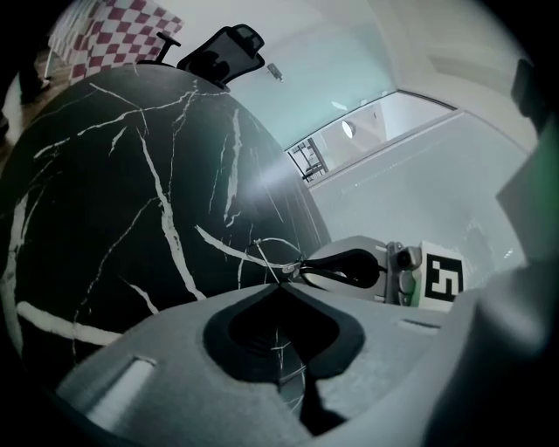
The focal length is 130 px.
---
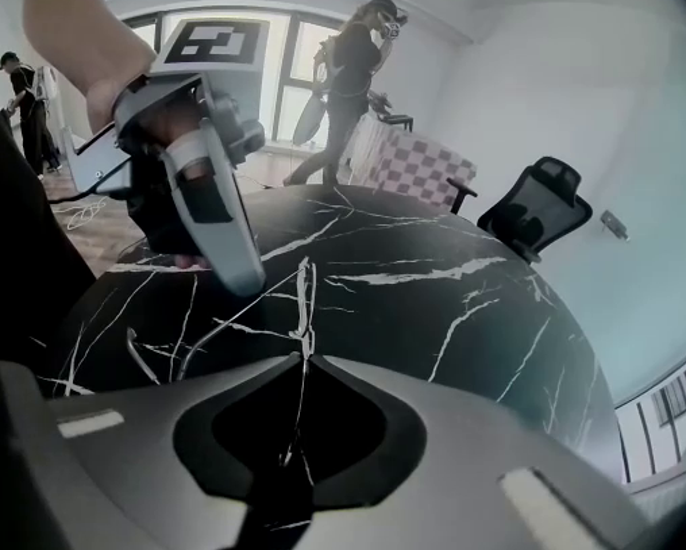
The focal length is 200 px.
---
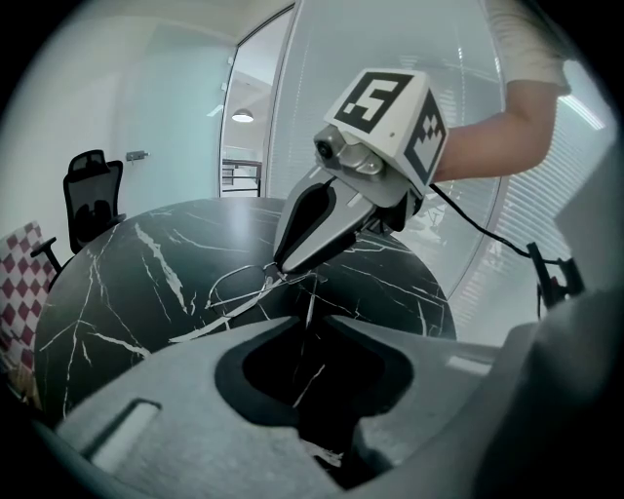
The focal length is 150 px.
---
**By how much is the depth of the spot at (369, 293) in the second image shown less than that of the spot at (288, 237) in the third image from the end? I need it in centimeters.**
3.6 cm

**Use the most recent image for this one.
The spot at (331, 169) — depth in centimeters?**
13.2 cm

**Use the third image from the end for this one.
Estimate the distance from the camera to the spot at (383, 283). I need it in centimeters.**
11.5 cm

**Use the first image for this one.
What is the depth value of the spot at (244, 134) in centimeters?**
28.1 cm

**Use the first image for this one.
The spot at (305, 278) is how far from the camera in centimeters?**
13.5 cm

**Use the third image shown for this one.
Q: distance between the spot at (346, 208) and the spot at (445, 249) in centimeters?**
57.4 cm

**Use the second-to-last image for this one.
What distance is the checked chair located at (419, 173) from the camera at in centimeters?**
120.1 cm

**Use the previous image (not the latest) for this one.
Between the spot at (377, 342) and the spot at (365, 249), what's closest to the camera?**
the spot at (377, 342)

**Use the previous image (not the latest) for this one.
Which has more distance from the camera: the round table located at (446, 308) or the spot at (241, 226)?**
the round table located at (446, 308)

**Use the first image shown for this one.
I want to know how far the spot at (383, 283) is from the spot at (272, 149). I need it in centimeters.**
47.9 cm

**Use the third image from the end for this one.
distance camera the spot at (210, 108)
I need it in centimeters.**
19.2 cm

